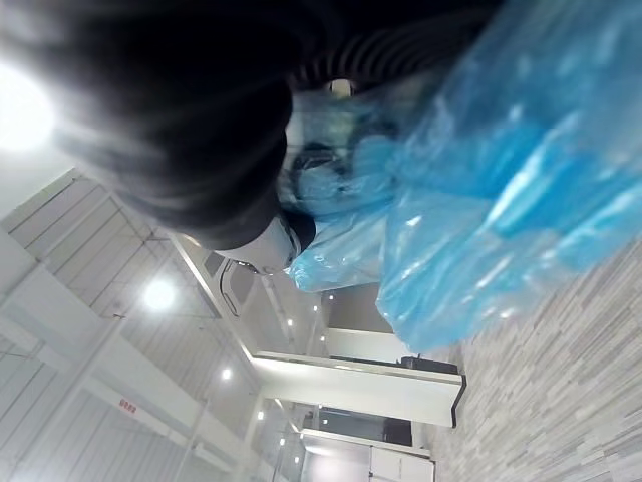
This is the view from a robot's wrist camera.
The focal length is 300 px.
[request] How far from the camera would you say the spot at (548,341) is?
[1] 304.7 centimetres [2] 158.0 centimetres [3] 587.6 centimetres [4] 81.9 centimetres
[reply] [2]
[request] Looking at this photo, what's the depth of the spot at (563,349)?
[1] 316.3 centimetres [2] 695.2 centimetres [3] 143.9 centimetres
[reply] [3]
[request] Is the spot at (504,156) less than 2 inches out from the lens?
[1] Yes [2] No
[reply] [2]
